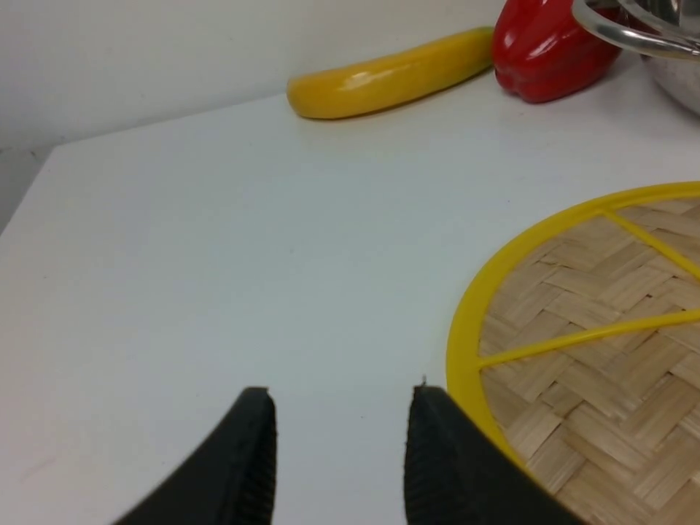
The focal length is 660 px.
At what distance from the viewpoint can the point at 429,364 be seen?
29.8 cm

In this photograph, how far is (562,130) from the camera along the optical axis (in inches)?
17.16

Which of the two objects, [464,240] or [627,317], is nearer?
[627,317]

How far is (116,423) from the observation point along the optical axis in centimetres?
30.9

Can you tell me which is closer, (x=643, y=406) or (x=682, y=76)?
(x=643, y=406)

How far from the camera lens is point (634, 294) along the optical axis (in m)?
0.28

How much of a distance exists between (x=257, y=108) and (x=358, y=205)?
7.58 inches

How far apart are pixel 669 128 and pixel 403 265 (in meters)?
0.19

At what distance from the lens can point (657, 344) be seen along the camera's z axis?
0.26m

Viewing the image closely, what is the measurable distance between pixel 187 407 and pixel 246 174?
213 millimetres

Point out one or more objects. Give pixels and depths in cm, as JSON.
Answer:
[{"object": "lid", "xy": [624, 328], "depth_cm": 26.6}]

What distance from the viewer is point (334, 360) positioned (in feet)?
1.02

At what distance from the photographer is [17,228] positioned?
1.582 ft

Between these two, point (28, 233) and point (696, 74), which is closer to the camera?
point (696, 74)

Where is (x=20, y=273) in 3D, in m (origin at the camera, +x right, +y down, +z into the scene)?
(-0.219, 0.008, 0.433)

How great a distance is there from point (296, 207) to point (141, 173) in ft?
0.51

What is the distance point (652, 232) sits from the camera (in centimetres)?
31.1

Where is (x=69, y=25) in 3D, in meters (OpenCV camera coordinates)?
(-0.220, -0.186, 0.515)
